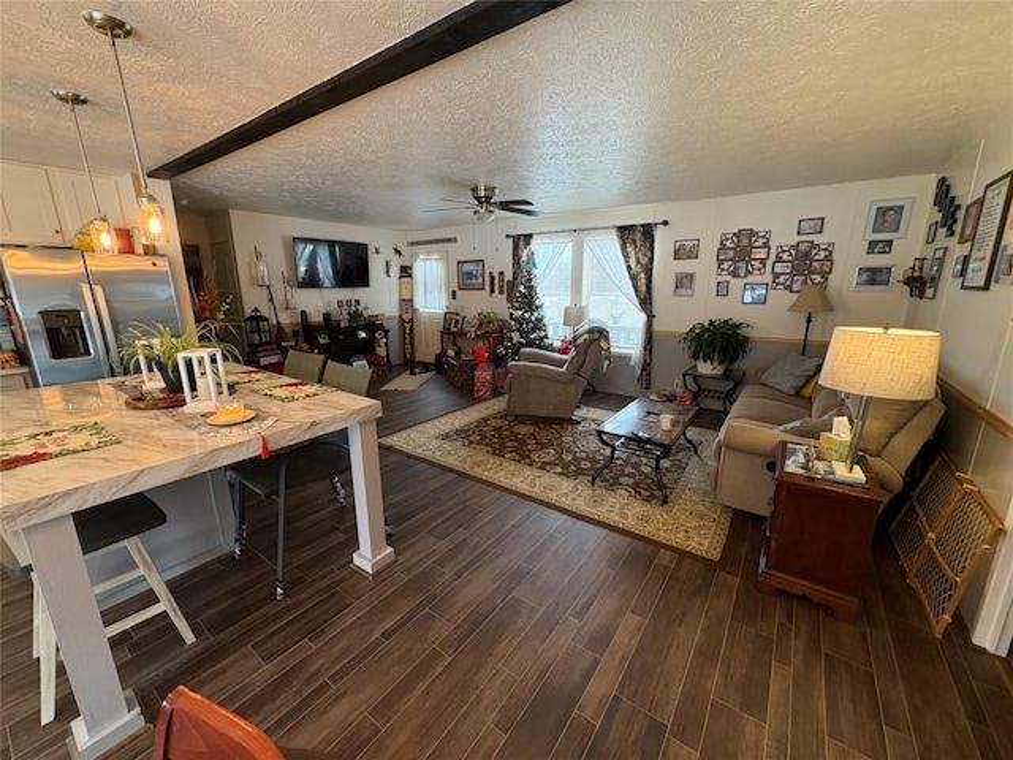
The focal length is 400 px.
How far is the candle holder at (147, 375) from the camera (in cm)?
202.7
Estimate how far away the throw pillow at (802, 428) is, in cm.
222.5
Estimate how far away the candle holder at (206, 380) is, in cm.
176.3
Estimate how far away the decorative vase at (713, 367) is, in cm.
430.9
